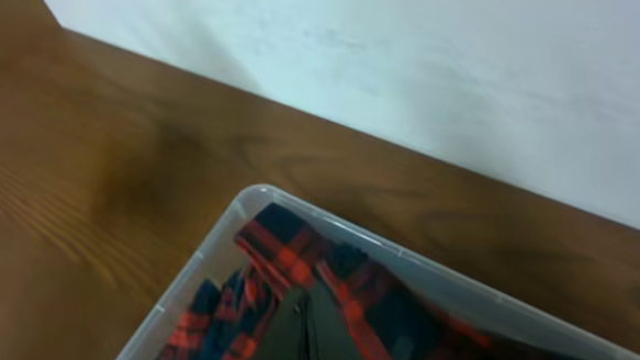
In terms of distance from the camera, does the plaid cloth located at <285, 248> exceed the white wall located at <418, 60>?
No.
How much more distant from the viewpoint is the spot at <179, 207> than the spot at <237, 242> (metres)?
The difference in camera distance, the spot at <179, 207> minus the spot at <237, 242>, is 0.192 m.
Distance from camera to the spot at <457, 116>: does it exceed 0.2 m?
Yes.
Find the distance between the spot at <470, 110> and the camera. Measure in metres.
Seen from the camera, the spot at <470, 110> lies at a depth of 0.427 m.
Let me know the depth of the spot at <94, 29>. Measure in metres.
The photo places the spot at <94, 29> at a depth of 0.665 m.
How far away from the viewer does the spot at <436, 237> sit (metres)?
The range from the camera to the spot at <436, 237> is 0.449 m.
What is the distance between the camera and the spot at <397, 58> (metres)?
From where the picture was taken, the spot at <397, 58> is about 0.417 m away.
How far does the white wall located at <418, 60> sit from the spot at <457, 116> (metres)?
The white wall located at <418, 60> lies at a distance from the spot at <457, 116> of about 0.088 m.
